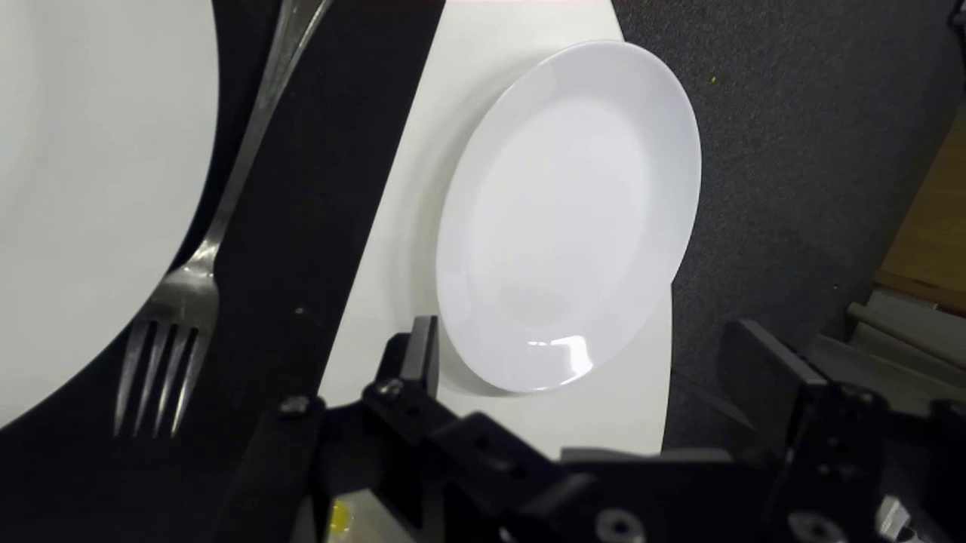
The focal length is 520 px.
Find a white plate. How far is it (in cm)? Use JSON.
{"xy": [571, 206], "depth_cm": 29.2}
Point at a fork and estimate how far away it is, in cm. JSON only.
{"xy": [179, 311], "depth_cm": 18.6}
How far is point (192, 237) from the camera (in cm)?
18.1
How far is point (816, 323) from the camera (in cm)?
266.8
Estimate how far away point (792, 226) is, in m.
2.16
